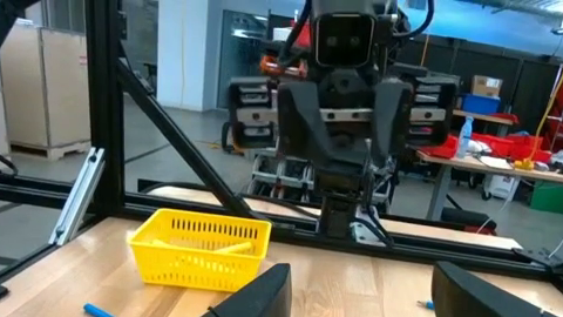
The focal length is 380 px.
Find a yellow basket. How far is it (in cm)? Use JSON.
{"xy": [232, 268], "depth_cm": 43.7}
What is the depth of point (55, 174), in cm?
302.7
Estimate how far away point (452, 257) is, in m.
0.61
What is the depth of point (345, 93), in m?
0.30
